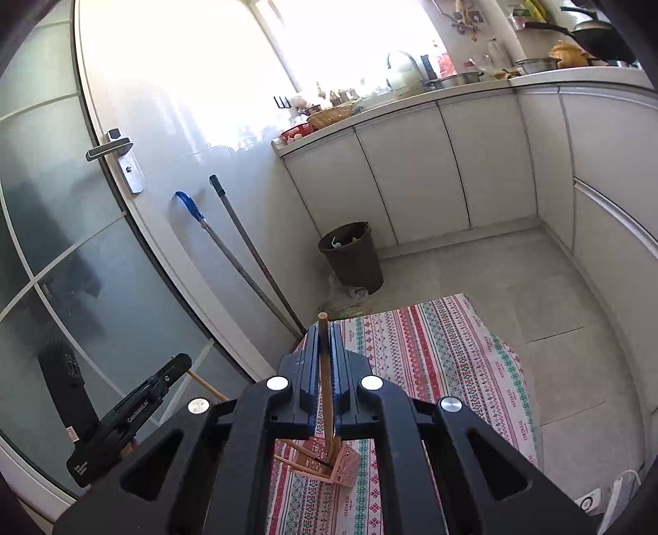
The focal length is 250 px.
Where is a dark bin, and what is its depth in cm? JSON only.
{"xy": [355, 262], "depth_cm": 110.7}
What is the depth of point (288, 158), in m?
1.183
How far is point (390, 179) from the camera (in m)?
1.106
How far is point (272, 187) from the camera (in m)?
1.087
